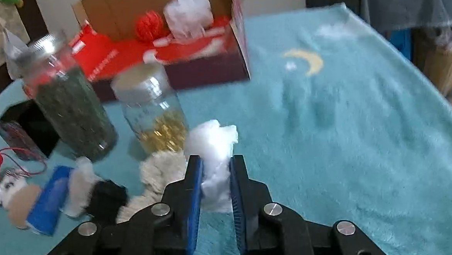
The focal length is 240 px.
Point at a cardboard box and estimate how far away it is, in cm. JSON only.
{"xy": [215, 58], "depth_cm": 24.5}
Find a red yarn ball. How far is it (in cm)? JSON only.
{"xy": [150, 25], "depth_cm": 43.8}
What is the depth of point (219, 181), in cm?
11.8
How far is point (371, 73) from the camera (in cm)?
22.3
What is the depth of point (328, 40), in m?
0.306
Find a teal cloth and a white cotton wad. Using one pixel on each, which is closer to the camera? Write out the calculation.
Teal cloth: pixel (361, 142), depth: about 16.0 cm
White cotton wad: pixel (210, 142), depth: about 12.6 cm
Comparison: 12.6 < 16.0
Closer to the camera: white cotton wad
